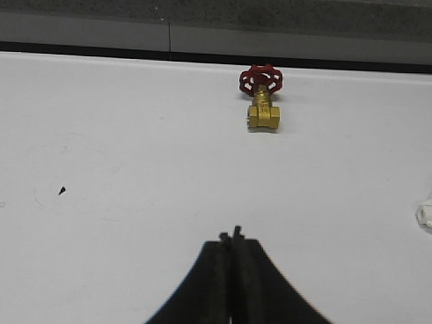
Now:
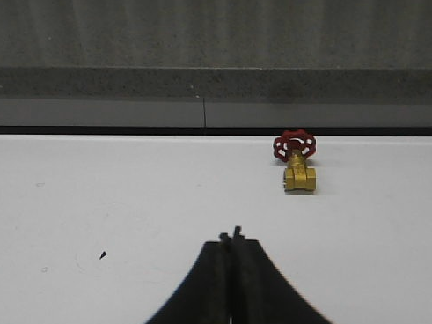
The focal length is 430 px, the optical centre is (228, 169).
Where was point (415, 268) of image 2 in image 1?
[363, 212]
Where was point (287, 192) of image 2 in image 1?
[250, 129]
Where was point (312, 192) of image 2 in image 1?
[275, 130]
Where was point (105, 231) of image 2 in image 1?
[64, 166]
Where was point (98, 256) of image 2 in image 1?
[57, 192]
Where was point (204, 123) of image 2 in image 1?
[168, 48]
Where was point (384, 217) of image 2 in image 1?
[341, 159]
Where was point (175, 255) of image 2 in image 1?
[136, 193]
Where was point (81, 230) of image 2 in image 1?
[39, 163]
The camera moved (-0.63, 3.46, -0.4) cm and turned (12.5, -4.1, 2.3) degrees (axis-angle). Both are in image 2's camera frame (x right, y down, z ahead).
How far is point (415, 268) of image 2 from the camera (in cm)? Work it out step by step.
Match in image 1: (363, 212)
Lens distortion: small
With the camera's turn undone = (363, 212) rotated by (-12.5, 4.1, -2.3) degrees = (409, 306)
Parallax in y = 306 - 268 = 38 px
Pixels from centre = 306 - 169 = 137 px
Depth = (focal length · move down - pixels from centre · move ahead) / parallax = (430 · 3.46 - 137 · (-0.4)) / 38 = (1487.8 - (-54.8)) / 38 = 1542.6 / 38 = 40.6 cm
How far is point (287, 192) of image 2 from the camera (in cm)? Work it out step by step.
Match in image 1: (250, 129)
Lens distortion: small
With the camera's turn undone = (250, 129) rotated by (-12.5, 4.1, -2.3) degrees = (282, 222)
Parallax in y = 222 - 192 = 30 px
Pixels from centre = 222 - 169 = 53 px
Depth = (focal length · move down - pixels from centre · move ahead) / parallax = (430 · 3.46 - 53 · (-0.4)) / 30 = (1487.8 - (-21.2)) / 30 = 1509 / 30 = 50.3 cm
